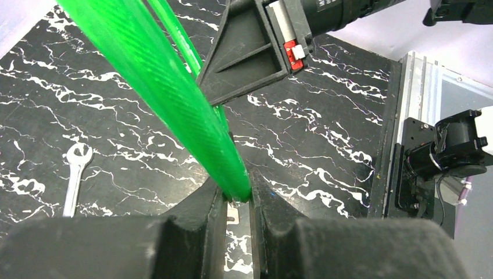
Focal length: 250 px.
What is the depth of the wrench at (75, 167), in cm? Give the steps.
True size ~ 9.5 cm
Edges: (64, 202), (83, 143)
Apparent size = sqrt((83 - 64)**2 + (202 - 143)**2) = 62 px
Distance from the camera = focal length * true size / apparent size = 250 * 9.5 / 62 = 38.3 cm
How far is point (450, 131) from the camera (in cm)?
38.2
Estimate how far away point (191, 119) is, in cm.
7.0
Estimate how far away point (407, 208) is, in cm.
44.7
